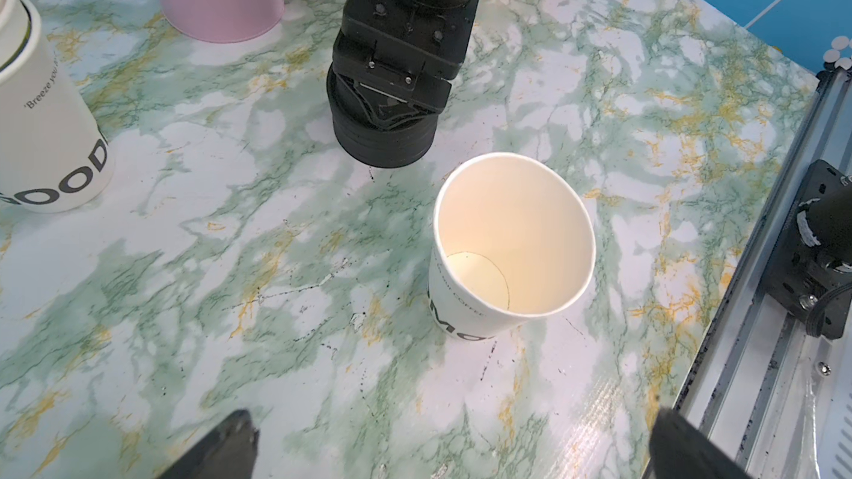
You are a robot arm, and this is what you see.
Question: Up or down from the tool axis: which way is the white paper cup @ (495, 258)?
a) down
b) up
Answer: a

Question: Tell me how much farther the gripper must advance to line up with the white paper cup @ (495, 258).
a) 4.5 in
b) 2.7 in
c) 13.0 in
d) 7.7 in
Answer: d

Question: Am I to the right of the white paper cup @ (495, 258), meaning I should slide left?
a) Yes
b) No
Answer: b

